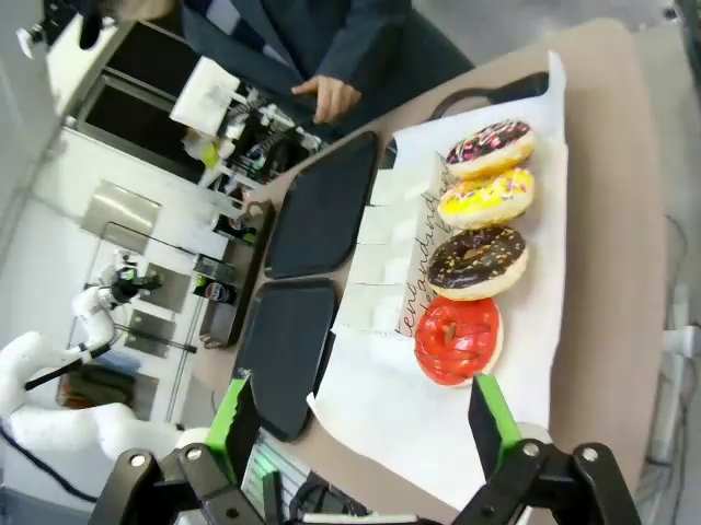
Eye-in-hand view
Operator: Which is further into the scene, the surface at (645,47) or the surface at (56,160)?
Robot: surface at (56,160)
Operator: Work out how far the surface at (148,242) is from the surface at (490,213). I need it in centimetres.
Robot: 423.8
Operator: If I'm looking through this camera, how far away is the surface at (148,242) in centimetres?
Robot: 388.3
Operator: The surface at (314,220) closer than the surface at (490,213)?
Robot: nope
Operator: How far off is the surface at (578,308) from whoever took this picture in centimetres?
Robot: 29.1
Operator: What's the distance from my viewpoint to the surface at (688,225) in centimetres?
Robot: 85.0
